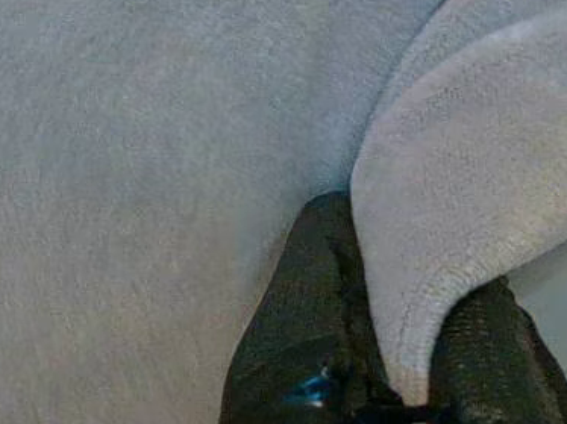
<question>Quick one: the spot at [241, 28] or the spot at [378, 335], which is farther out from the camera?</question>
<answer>the spot at [241, 28]</answer>
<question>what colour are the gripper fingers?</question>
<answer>they're black.</answer>
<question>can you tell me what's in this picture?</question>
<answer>a close-up of two dark gripper fingers holding a fold of soft, pale greyish fabric, with more of the fuzzy material filling the view.</answer>
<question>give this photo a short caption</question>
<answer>gripper fingers pinching soft fabric</answer>
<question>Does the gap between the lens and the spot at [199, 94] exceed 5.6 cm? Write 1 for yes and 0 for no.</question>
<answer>1</answer>
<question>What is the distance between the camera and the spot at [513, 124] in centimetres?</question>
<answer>roughly 7.5 cm</answer>
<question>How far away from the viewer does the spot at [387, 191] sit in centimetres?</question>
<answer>roughly 7.7 cm</answer>
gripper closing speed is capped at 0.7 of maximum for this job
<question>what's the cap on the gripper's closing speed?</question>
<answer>0.7 of maximum</answer>
